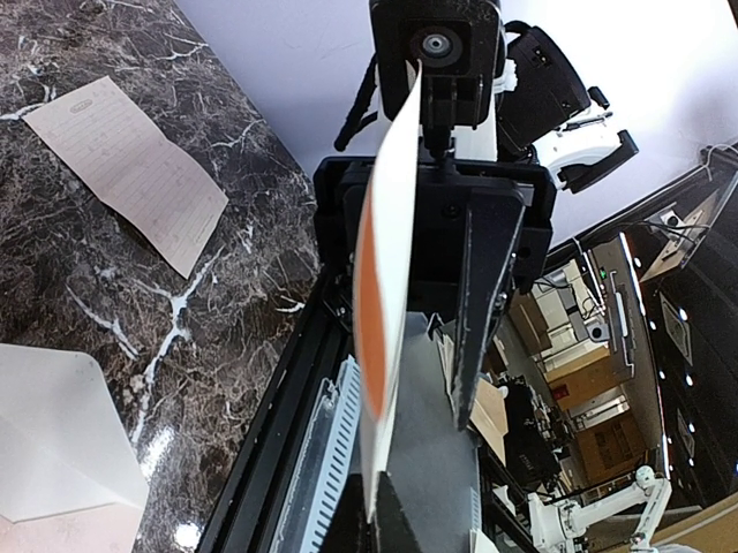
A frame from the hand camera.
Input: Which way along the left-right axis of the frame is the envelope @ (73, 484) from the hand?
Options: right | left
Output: left
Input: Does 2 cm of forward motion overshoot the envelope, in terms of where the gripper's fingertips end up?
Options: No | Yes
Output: No
